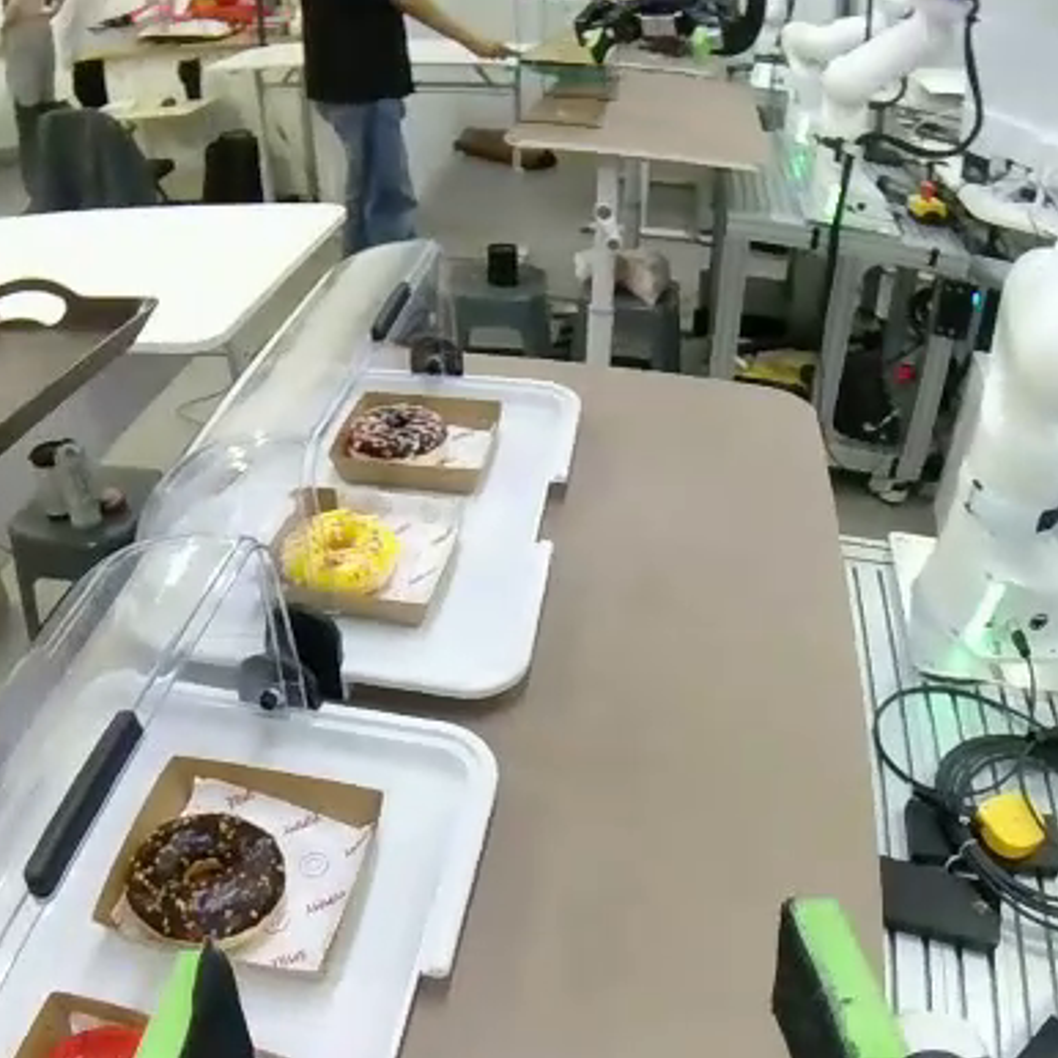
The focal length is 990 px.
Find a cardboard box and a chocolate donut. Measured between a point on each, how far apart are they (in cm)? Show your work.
Cardboard box: at (467, 415), depth ≈ 95.1 cm
Chocolate donut: at (206, 875), depth ≈ 55.6 cm
Offset in the image plane ≈ 40.0 cm
Depth offset = 95.1 − 55.6 = 39.5 cm
Distance = √(offset in the image plane² + depth offset²) = √(40.0² + 39.5²) = 56.2 cm
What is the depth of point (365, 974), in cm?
53.2
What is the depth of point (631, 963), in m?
0.540
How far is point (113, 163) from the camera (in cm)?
293.4
